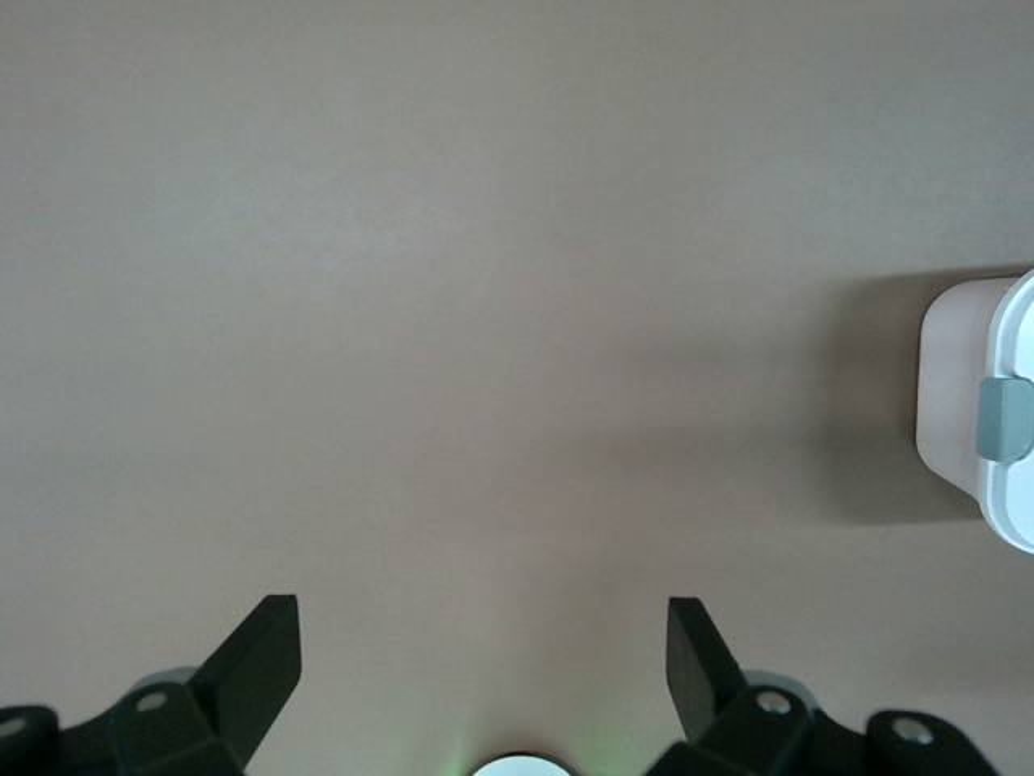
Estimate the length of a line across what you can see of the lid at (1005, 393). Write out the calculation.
Real span ~ 19.5 cm
Edges: (1005, 296), (1005, 539)
Span in pixels = 539 - 296 = 243 px
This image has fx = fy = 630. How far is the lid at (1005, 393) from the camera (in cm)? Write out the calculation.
Distance = focal length * real span / span in pixels = 630 * 19.5 / 243 = 50.6 cm
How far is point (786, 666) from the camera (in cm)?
68.4
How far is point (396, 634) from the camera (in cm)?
68.0
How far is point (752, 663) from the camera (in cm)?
68.4
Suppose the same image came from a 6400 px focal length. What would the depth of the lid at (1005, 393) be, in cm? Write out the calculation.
Distance = focal length * real span / span in pixels = 6400 * 19.5 / 243 = 513.6 cm
